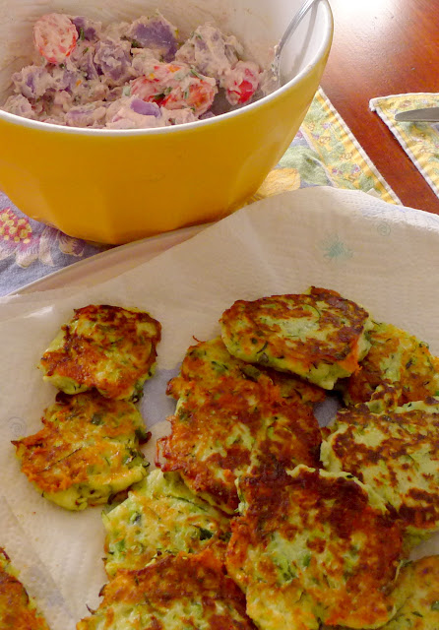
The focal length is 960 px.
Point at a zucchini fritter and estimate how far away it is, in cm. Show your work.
Position in the image: (233, 423)
Edges: (168, 388), (318, 465)
Apparent size = √((318 − 168)² + (465 − 388)²) = 169 px
Real size ≈ 8.1 cm
Distance = focal length × real size / apparent size = 960 × 8.1 / 169 = 46.0 cm
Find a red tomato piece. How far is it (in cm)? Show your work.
Position in the image: (191, 96)
Edges: (160, 103), (216, 93)
Apparent size = √((216 − 160)² + (103 − 93)²) = 57 px
Real size ≈ 3.1 cm
Distance = focal length × real size / apparent size = 960 × 3.1 / 57 = 52.2 cm
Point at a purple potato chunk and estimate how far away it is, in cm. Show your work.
Position in the image: (155, 36)
Edges: (132, 24), (176, 48)
Apparent size = √((176 − 132)² + (48 − 24)²) = 50 px
Real size ≈ 2.9 cm
Distance = focal length × real size / apparent size = 960 × 2.9 / 50 = 55.7 cm
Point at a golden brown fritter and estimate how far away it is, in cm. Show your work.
Position in the image: (313, 550)
Edges: (242, 505), (394, 607)
Apparent size = √((394 − 242)² + (607 − 505)²) = 183 px
Real size ≈ 8.1 cm
Distance = focal length × real size / apparent size = 960 × 8.1 / 183 = 42.5 cm
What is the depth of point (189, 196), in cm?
50.4
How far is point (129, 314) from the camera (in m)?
0.493
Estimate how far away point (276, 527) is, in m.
0.427
